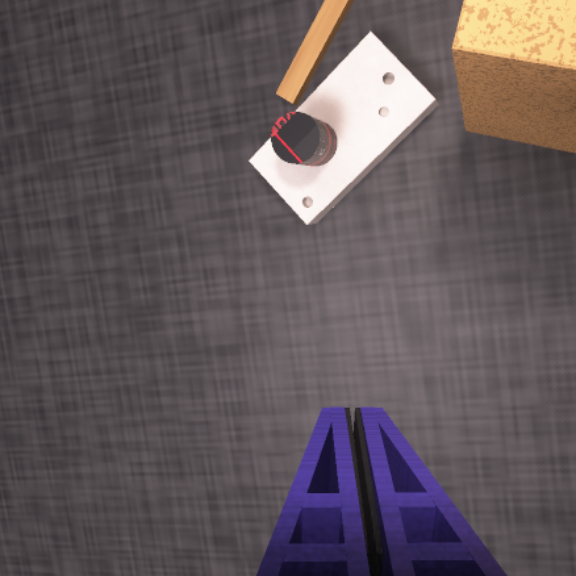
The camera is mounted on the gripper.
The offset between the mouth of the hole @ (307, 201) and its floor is 9 mm.
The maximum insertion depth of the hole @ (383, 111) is 7 mm.
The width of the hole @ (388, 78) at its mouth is 8 mm.
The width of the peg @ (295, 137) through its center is 29 mm.
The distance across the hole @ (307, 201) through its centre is 7 mm.
